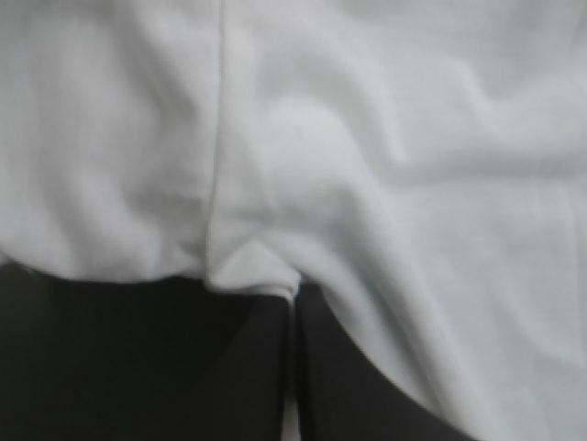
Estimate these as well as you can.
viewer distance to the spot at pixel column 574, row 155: 0.13 m
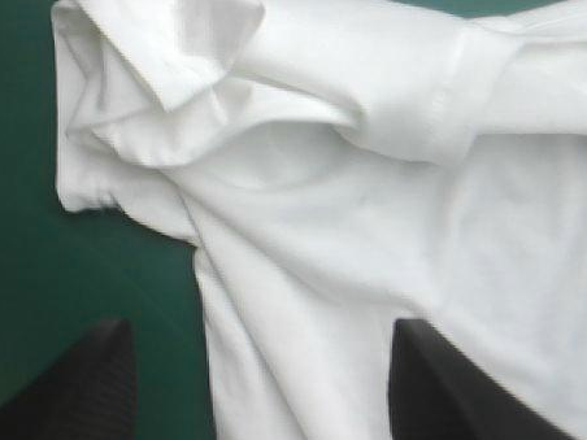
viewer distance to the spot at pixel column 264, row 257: 0.29 m
